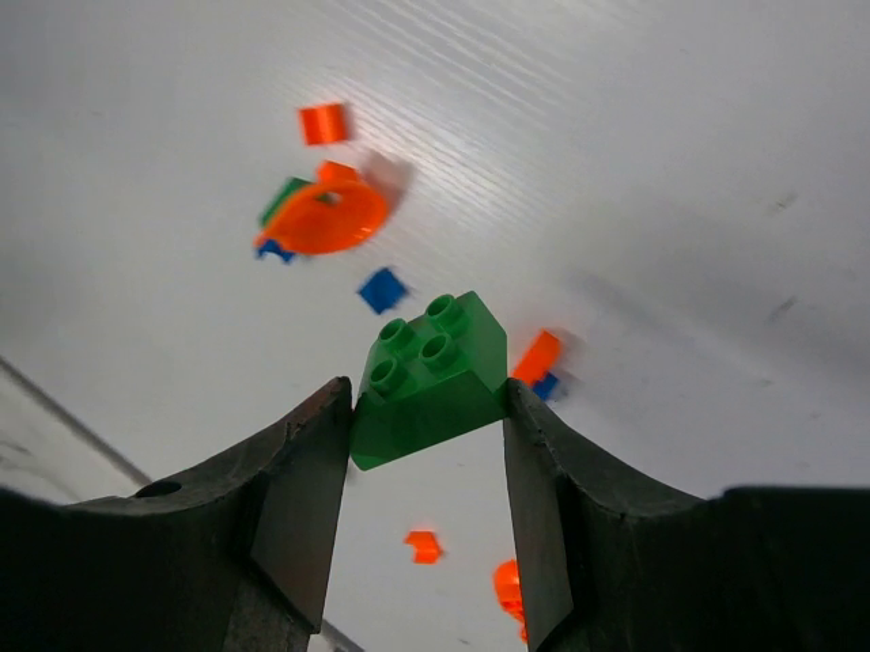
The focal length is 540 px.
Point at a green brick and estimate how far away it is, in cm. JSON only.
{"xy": [437, 367], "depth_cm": 12.9}
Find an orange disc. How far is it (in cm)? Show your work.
Pixel: (313, 224)
Endpoints: (265, 227), (387, 207)
Apparent size = √((387 − 265)² + (227 − 207)²) = 124 px
Real size ≈ 5.1 cm
Distance from the camera = focal length × real size / apparent size = 540 × 5.1 / 124 = 22.2 cm
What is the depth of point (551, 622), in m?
0.08
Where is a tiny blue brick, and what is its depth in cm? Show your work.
Pixel: (382, 291)
Endpoints: (368, 303), (397, 278)
Apparent size = √((397 − 368)² + (303 − 278)²) = 38 px
Real size ≈ 1.8 cm
Distance from the camera = focal length × real size / apparent size = 540 × 1.8 / 38 = 25.6 cm
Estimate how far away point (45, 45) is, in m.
0.29
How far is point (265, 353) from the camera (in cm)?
30.8
